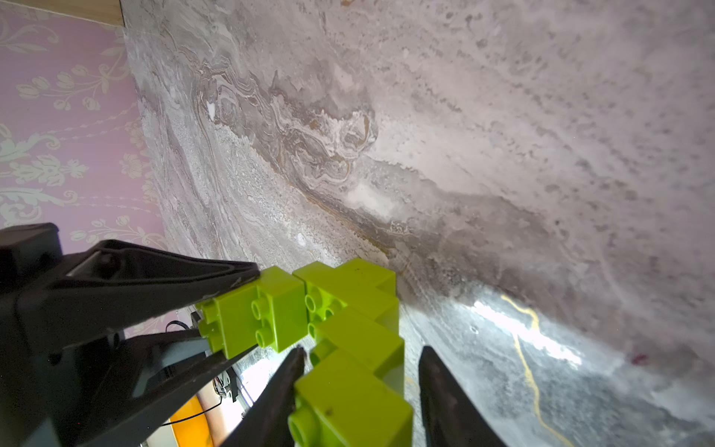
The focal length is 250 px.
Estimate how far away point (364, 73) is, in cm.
13.0
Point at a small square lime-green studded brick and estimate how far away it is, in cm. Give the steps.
Location: (348, 408)
Endpoints: (296, 398), (402, 398)
Size in pixels = 402 − 296 = 106 px
Physical size ≈ 3.3 cm
Distance = focal length × physical size / size in pixels = 250 × 3.3 / 106 = 7.8 cm
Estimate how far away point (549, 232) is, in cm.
9.1
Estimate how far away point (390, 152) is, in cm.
13.0
